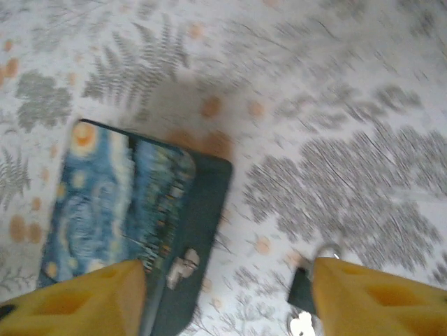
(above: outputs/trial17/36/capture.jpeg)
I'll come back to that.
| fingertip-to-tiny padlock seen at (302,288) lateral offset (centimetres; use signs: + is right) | 5.8 |
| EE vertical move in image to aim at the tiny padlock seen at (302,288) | down |
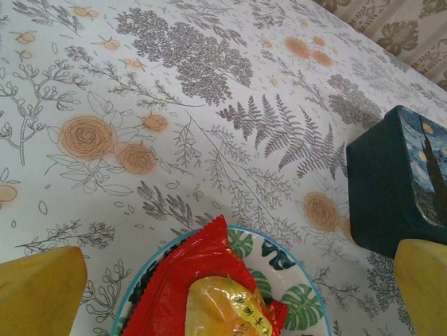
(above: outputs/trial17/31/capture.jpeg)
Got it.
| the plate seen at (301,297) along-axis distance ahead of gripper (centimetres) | 6.2 |
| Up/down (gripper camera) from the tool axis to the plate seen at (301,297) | down |
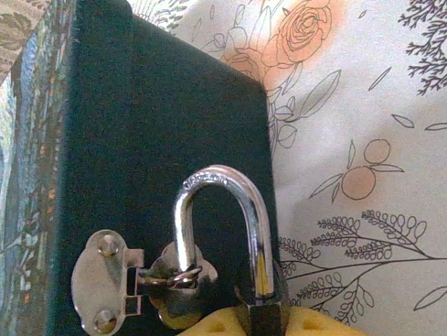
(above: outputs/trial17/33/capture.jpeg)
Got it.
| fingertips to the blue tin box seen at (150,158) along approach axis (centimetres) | 1.9 |
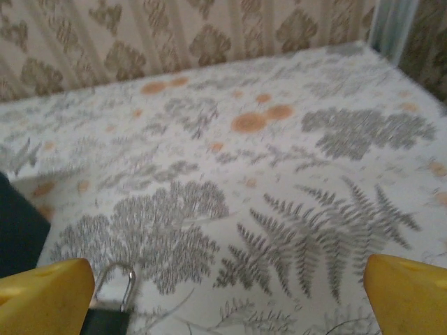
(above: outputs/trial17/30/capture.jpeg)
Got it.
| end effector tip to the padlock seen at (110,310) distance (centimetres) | 13.0 |
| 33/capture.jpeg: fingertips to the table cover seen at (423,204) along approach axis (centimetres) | 1.7 |
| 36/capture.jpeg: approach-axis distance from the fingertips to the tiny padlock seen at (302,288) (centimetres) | 8.0 |
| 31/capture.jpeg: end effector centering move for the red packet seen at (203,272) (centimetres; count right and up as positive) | [-1.9, -7.2] |
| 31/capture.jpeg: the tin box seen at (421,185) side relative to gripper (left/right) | right |
